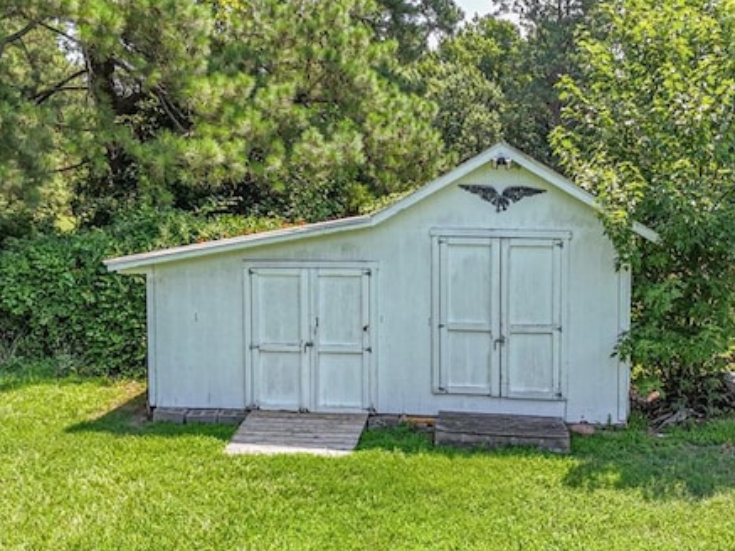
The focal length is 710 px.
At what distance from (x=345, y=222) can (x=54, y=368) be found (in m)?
5.00

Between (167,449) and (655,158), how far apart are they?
243 inches

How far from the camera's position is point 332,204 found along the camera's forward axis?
514 inches

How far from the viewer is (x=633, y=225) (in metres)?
7.10

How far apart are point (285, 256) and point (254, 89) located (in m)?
5.38

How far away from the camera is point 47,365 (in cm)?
997

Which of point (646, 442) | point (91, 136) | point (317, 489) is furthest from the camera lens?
point (91, 136)

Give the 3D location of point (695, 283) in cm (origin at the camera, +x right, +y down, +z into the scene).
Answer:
(348, 8, 760)

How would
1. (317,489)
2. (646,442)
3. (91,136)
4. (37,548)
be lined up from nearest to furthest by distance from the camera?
1. (37,548)
2. (317,489)
3. (646,442)
4. (91,136)

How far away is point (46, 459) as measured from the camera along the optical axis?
6699 mm

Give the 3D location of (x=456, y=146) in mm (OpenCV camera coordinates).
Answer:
(2675, -3867, 21515)

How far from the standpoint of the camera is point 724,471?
21.1 feet

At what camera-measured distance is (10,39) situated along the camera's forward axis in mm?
11066

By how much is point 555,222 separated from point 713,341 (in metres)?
1.96

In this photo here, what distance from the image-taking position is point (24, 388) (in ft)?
29.6

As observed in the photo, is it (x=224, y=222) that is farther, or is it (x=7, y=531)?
(x=224, y=222)

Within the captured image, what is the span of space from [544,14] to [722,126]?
910 inches

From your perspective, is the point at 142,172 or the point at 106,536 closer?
the point at 106,536

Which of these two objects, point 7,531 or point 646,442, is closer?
point 7,531

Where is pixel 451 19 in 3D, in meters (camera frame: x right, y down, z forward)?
(2.72, -8.30, 23.19)

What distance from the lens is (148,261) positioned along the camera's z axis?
793cm

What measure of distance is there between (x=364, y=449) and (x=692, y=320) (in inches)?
151

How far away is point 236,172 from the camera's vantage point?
11.3 meters
